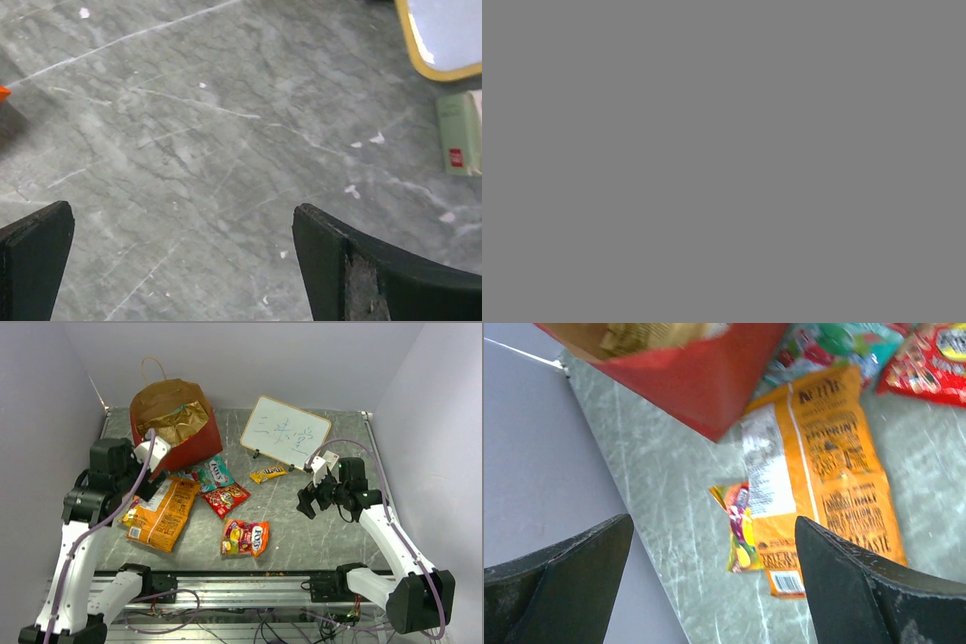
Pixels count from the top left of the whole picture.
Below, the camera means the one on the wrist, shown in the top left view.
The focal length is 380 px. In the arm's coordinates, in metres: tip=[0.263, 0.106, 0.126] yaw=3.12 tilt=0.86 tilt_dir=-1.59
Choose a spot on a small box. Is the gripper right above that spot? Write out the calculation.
Small box: at (466, 133)
Spot straight below the gripper: (192, 183)
Offset right in the picture ≈ 0.175 m
Offset up in the picture ≈ 0.035 m
Picture right, in the arm's axes = (cos(yaw), sin(yaw)) = (cos(3.12), sin(3.12)) = (-1.000, 0.022)
Picture up, in the arm's axes = (-sin(yaw), cos(yaw)) = (-0.022, -1.000)
Move = offset right × picture right + offset up × picture up = 0.175 × (-1.000, 0.022) + 0.035 × (-0.022, -1.000) = (-0.176, -0.031) m
Goal = tip + move = (0.263, 0.106) + (-0.176, -0.031) = (0.087, 0.075) m
Distance to move = √((-0.176)² + (-0.031)²) = 0.179 m
Lined up (within 0.02 m)? 0.179 ≥ 0.02, so no
